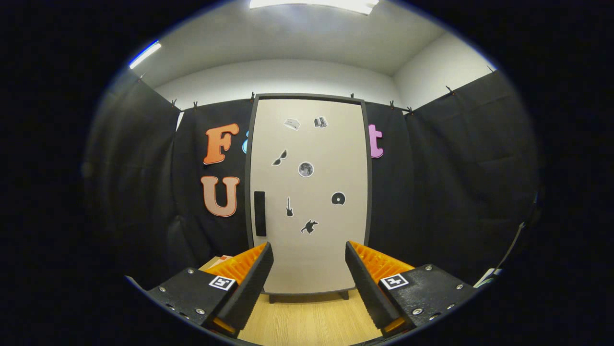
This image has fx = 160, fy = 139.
Q: Is point <351, 100> in front of point <223, 107>, as seen from the camera? Answer yes or no.
A: Yes.
Q: For this photo, is point <193, 111> or point <263, 74> closer to the camera?
A: Point <193, 111>.
Q: Let me know the depth of point <428, 216>.
A: Roughly 31.2 inches.
Q: Can you see whether point <444, 180> or point <181, 211> is farther from the camera?
A: Point <181, 211>.
